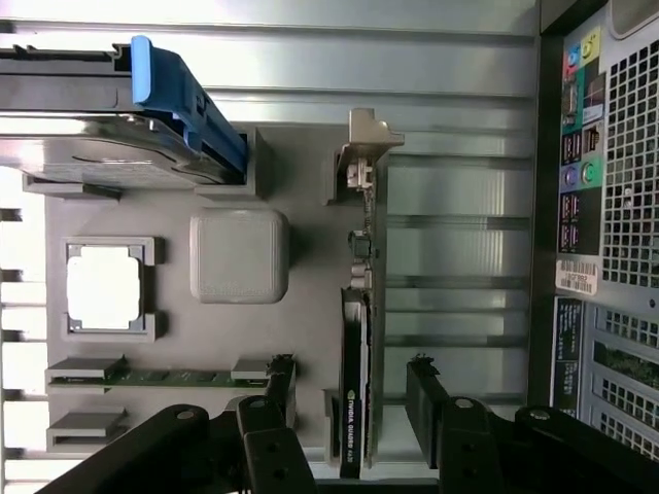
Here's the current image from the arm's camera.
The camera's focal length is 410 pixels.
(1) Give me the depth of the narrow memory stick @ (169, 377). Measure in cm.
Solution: About 24.9 cm.
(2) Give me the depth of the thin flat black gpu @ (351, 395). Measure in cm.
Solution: About 19.0 cm.
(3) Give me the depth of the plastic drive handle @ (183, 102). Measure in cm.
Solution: About 11.4 cm.
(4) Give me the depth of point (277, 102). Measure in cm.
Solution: About 26.3 cm.
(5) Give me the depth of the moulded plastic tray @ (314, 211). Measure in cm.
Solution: About 26.1 cm.
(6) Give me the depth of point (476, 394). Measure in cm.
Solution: About 27.2 cm.
